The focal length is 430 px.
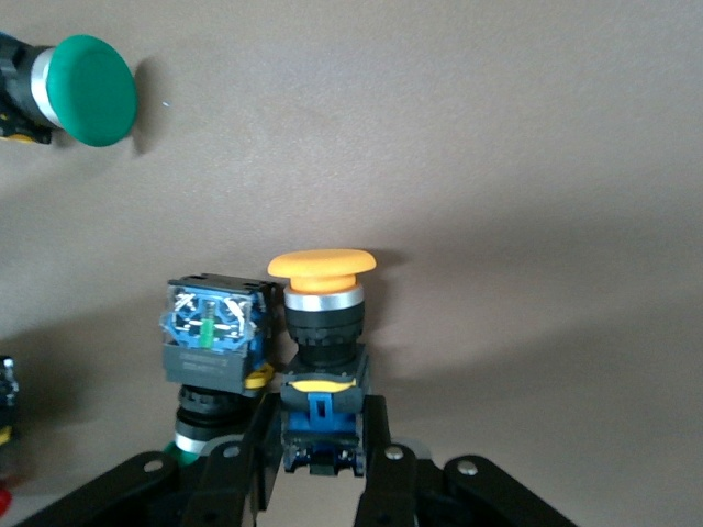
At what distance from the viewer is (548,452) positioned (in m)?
0.17

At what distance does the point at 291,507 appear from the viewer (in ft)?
0.64

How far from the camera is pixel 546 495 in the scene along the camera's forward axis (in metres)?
0.18

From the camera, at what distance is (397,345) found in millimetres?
177

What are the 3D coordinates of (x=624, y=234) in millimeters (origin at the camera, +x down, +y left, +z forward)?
(-12, -102, 159)

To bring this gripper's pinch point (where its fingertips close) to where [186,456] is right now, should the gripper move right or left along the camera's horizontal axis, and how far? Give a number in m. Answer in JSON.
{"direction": "left", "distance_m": 0.054}

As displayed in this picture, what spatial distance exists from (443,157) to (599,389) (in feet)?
0.36

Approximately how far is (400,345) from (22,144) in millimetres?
188

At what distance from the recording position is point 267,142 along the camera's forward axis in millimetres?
172

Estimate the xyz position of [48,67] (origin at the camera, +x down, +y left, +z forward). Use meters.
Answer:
(-0.066, 0.102, 0.141)

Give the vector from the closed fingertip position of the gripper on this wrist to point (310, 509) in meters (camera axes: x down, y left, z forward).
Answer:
(0.052, 0.009, 0.029)

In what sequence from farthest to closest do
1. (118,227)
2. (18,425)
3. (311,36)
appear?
1. (18,425)
2. (118,227)
3. (311,36)

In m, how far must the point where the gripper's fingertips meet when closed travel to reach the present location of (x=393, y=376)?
0.03

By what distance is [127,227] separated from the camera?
0.19m

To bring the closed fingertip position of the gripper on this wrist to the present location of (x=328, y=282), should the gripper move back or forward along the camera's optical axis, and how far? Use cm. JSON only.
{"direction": "back", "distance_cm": 2.2}

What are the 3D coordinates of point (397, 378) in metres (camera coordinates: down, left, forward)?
(0.048, -0.018, 0.179)

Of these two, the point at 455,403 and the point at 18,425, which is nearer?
the point at 455,403

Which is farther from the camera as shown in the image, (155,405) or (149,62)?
(155,405)

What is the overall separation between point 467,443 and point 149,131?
0.617 feet

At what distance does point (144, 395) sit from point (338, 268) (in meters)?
0.12

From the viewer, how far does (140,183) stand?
0.18 meters

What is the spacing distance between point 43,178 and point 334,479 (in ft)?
0.61

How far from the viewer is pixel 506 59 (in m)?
0.16

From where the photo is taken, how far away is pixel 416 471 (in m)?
0.12

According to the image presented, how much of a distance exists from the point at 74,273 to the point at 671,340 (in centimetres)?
25.4

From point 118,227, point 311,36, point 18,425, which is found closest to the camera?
point 311,36

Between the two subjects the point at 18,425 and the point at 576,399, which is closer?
the point at 576,399
